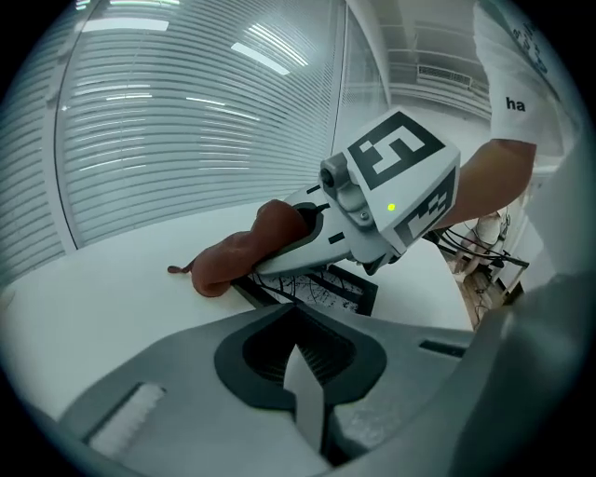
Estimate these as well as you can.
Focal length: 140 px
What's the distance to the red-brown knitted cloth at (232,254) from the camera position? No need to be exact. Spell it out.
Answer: one hundred thirty-five millimetres
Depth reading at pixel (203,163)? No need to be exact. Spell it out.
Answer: three hundred seventeen millimetres
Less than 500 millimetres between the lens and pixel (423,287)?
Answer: yes
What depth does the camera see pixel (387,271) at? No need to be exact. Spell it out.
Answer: two hundred fifty-nine millimetres
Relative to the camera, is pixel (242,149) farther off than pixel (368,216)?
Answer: yes
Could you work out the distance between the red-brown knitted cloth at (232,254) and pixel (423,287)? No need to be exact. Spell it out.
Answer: three hundred fifty-two millimetres
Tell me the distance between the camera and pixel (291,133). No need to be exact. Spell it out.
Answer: four hundred ninety-nine millimetres
